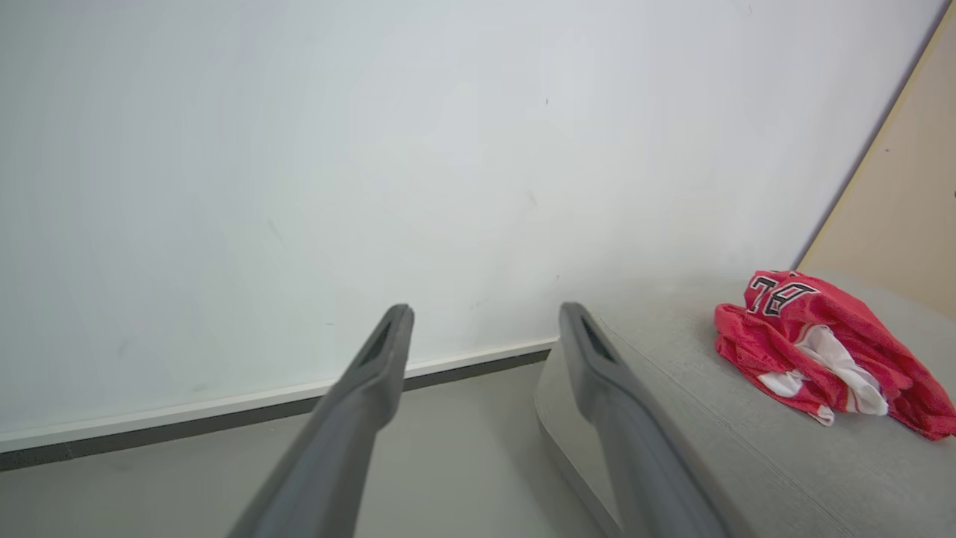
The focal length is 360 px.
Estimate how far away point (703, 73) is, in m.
0.700
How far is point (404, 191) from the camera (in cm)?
55.9
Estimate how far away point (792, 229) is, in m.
1.231
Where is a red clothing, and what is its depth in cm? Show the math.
Position in the image: (774, 342)
Edge pixels: (810, 414), (870, 311)
Span in pixels = sqrt((870 - 810)^2 + (414 - 311)^2) = 119 px
Physical span ≈ 13.5 cm
Distance = focal length * physical span / span in pixels = 360 * 13.5 / 119 = 40.8 cm
